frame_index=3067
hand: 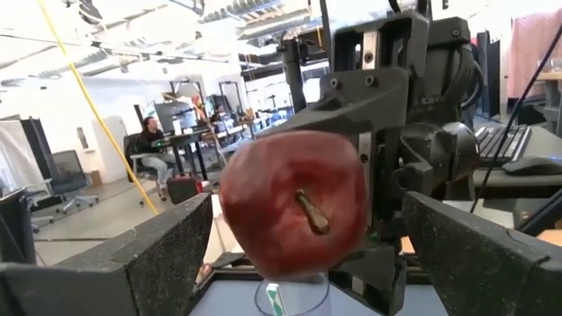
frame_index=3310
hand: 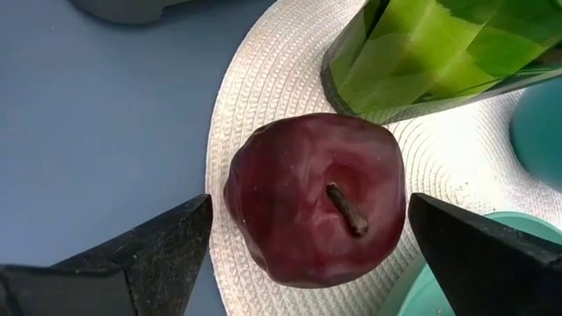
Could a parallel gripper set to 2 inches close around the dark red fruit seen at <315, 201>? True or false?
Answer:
False.
